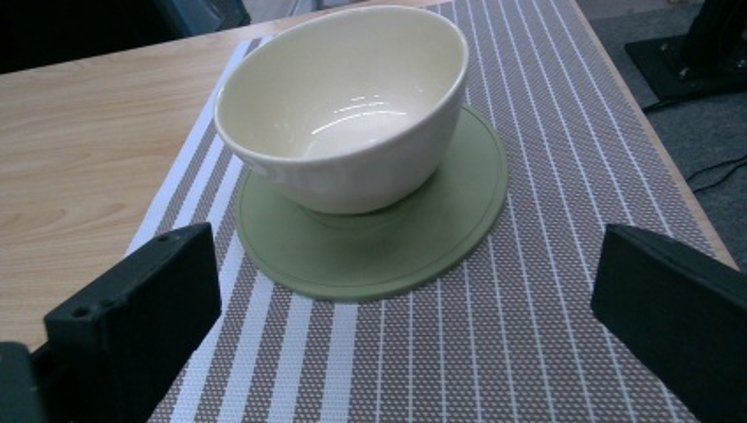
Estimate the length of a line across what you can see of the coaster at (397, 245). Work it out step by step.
Real size: about 14.2 cm
Edges: (248, 254), (505, 179)
Apparent size = sqrt((505 - 248)^2 + (254 - 179)^2) = 268 px
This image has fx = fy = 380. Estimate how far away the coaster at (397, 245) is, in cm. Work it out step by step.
Depth = focal length * real size / apparent size = 380 * 14.2 / 268 = 20.1 cm
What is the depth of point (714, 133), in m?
1.009
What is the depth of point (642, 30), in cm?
136.8
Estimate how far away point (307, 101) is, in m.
0.235
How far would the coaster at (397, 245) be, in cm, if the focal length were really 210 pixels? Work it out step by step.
Depth = focal length * real size / apparent size = 210 * 14.2 / 268 = 11.1 cm
